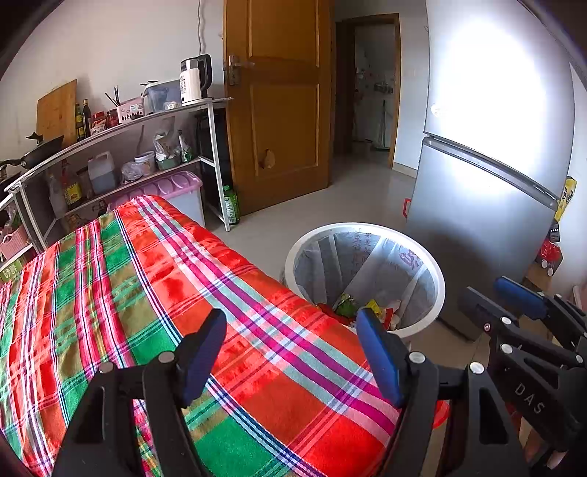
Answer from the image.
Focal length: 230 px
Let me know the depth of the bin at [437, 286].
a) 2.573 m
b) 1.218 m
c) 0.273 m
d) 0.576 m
c

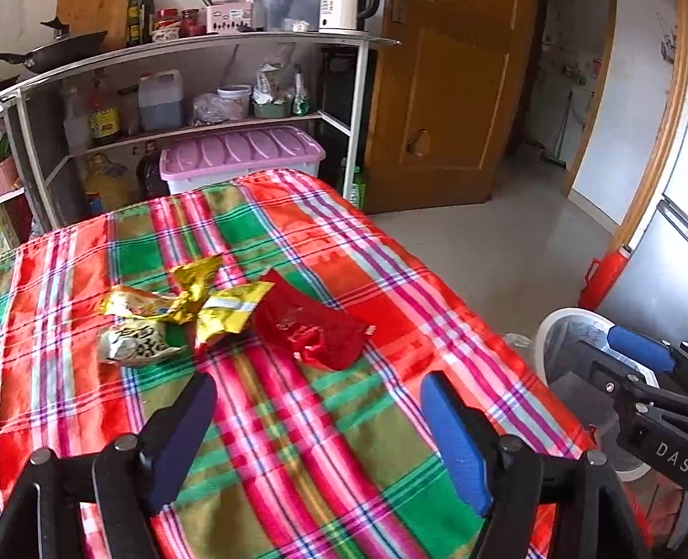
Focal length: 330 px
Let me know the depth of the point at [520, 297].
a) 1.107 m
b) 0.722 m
a

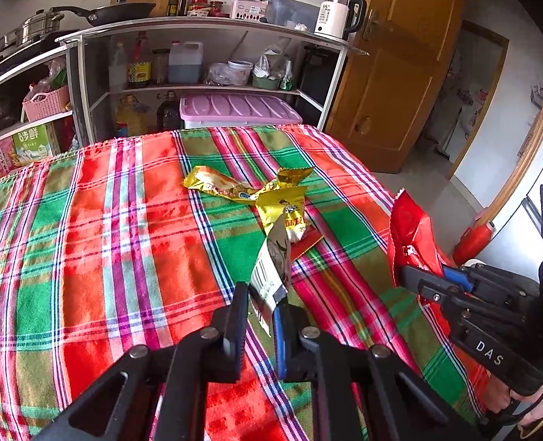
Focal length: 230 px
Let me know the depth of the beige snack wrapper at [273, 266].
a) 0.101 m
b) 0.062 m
a

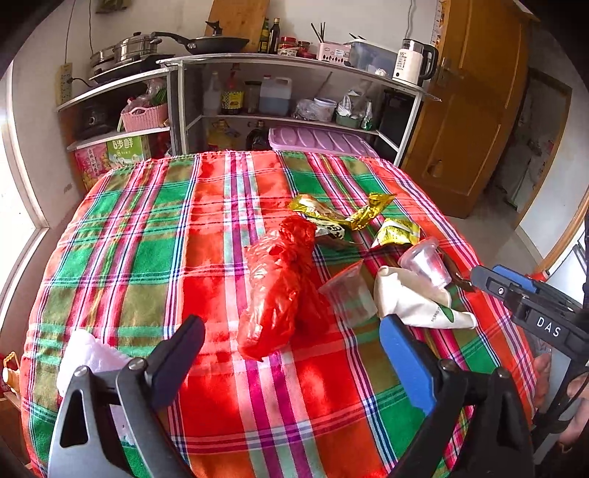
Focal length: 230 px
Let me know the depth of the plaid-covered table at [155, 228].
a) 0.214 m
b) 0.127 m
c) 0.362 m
a

